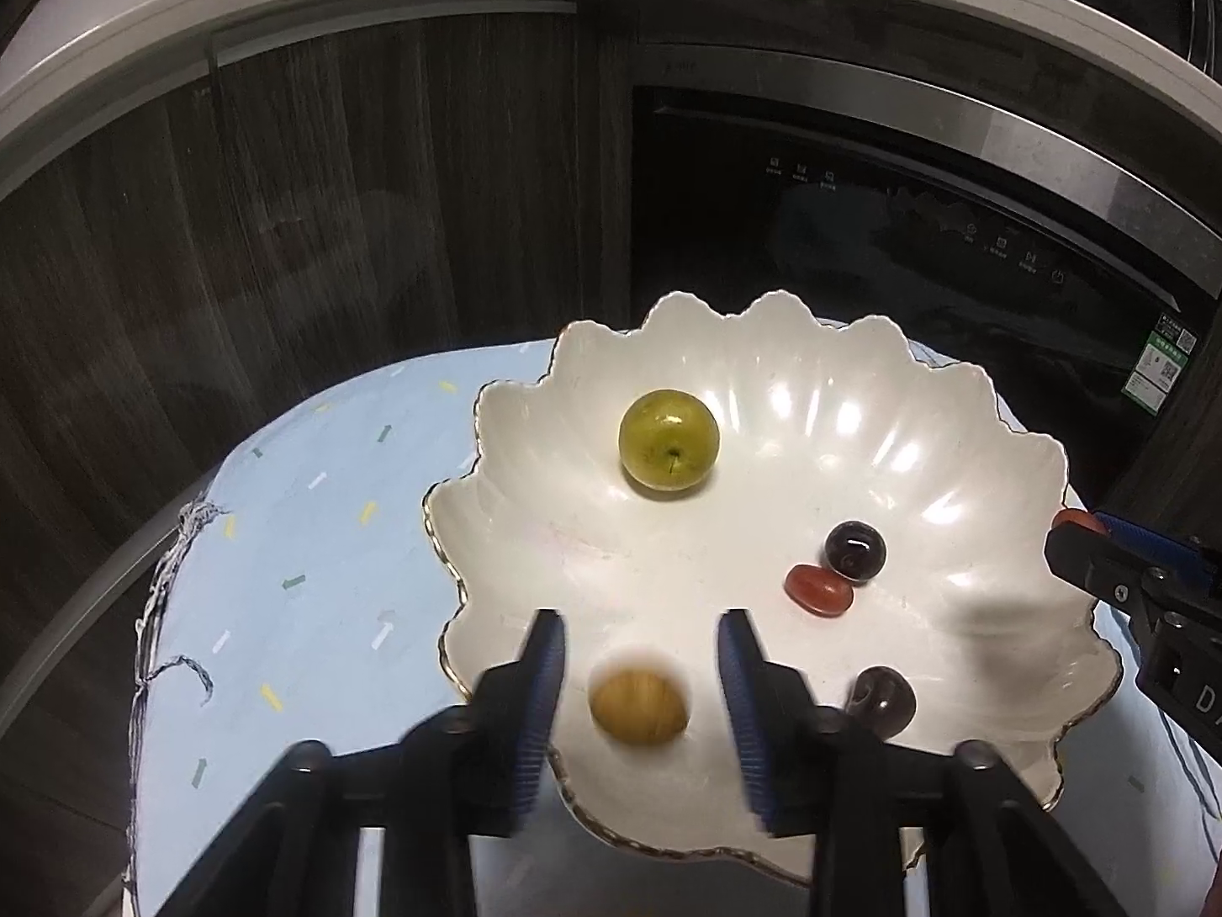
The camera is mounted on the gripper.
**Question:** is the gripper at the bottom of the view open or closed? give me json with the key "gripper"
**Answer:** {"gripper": "open"}

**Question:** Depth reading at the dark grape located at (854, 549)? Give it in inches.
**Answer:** 8.3in

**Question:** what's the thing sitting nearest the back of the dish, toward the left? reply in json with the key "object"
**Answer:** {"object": "round green fruit"}

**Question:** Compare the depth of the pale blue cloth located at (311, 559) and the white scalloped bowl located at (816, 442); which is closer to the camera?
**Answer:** the pale blue cloth

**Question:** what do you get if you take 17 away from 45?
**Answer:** 28

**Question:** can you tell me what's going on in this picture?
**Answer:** a gripper reaches over a scalloped white dish holding a few small fruits, set on a light blue surface in front of dark cabinets and a black built-in appliance.

